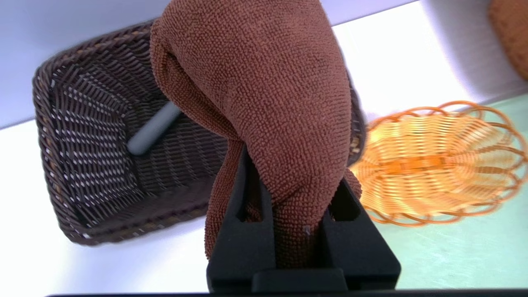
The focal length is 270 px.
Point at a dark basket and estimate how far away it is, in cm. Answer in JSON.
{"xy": [90, 165], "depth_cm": 28.4}
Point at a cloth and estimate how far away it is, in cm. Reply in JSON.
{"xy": [264, 103], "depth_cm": 8.3}
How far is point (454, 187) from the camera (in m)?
0.29
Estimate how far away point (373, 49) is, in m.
0.36
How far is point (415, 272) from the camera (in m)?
0.29
